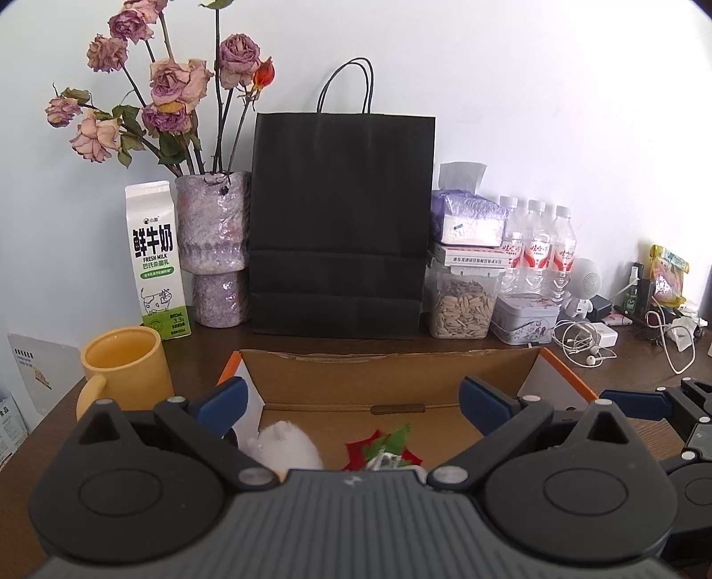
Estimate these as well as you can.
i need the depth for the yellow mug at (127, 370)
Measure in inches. By my estimate, the yellow mug at (127, 370) is 9.9 in from the camera.
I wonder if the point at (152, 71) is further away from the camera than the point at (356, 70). no
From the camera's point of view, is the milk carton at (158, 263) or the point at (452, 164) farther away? Seen from the camera, of the point at (452, 164) and the milk carton at (158, 263) the further one is the point at (452, 164).
